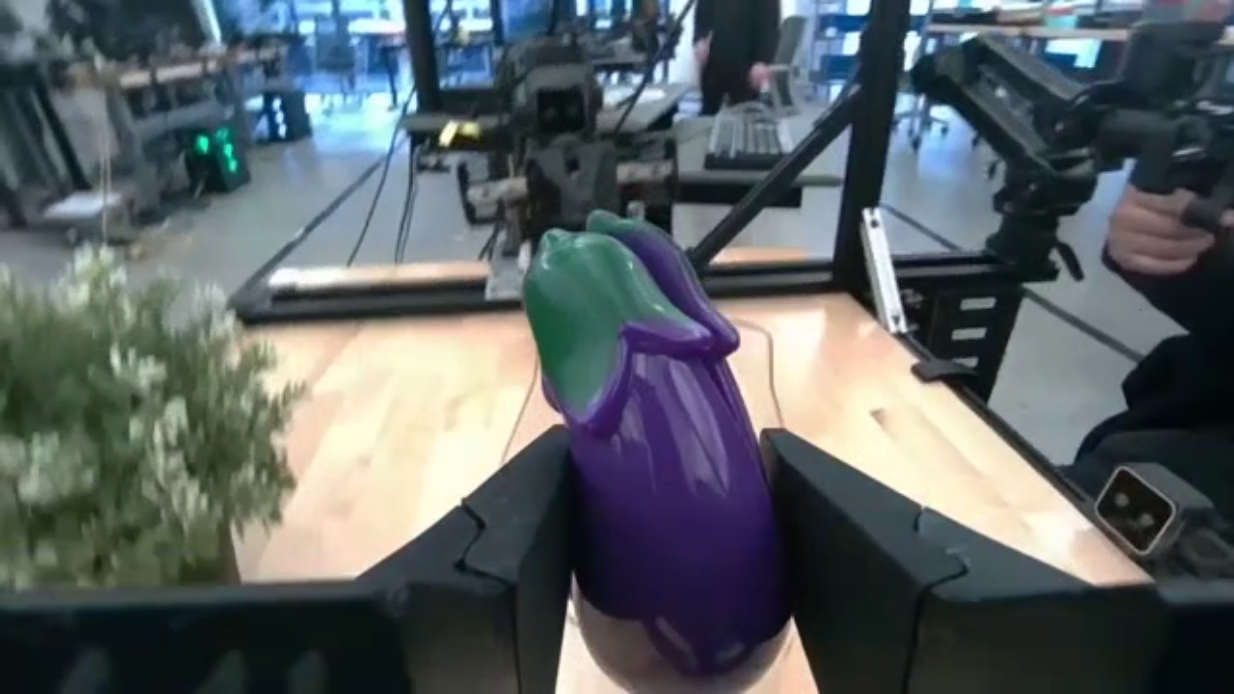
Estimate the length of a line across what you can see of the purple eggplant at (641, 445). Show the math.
Real size ≈ 2.6 cm
Endpoints: (573, 459), (750, 424)
Apparent size = √((750 − 573)² + (459 − 424)²) = 180 px
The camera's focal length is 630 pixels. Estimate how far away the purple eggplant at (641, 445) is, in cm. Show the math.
Depth = focal length × real size / apparent size = 630 × 2.6 / 180 = 9.1 cm
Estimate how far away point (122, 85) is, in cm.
373.7
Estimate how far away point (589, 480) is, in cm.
8.9
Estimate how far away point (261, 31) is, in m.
4.33
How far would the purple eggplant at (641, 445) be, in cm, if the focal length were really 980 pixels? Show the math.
Depth = focal length × real size / apparent size = 980 × 2.6 / 180 = 14.2 cm
